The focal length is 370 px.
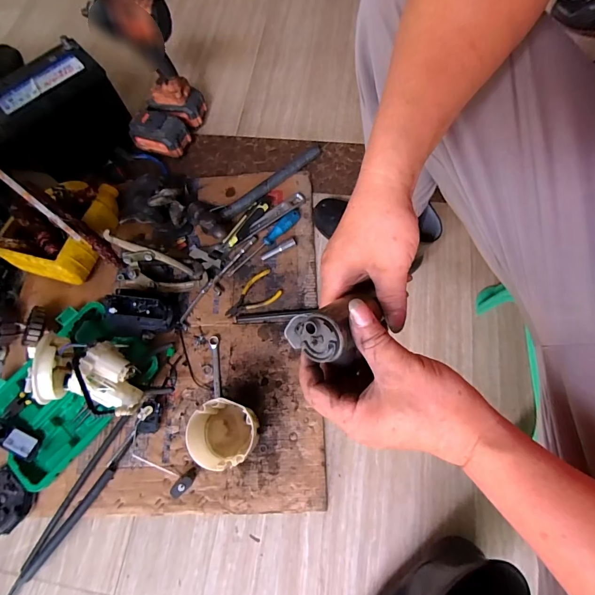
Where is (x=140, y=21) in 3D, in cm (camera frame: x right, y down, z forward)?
(-30.0, -52.7, 71.0)

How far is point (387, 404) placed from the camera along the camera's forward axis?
240mm

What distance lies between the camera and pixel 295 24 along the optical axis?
1.085m

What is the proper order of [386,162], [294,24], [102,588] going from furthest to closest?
[294,24] → [102,588] → [386,162]

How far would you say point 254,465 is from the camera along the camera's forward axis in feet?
2.127

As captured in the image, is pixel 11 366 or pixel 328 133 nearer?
pixel 11 366

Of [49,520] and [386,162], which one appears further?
[49,520]

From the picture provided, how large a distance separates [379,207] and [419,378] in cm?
12.4

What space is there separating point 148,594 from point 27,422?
0.368 meters

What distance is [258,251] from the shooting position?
789 millimetres

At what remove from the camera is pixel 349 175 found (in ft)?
2.851

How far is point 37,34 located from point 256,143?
961mm

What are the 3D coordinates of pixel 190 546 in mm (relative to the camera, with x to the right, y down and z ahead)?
(-179, 418, 623)

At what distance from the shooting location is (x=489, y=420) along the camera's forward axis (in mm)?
231

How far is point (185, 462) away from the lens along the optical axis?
66.1cm

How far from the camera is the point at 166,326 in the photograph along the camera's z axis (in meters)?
0.708

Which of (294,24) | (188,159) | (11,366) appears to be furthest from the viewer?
(294,24)

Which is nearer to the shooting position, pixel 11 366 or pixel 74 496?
pixel 74 496

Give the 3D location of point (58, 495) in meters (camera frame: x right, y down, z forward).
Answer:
(-0.423, 0.351, 0.657)

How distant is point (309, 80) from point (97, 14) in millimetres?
517

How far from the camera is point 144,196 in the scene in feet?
2.711

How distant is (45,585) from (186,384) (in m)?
0.388

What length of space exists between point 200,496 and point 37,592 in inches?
12.21
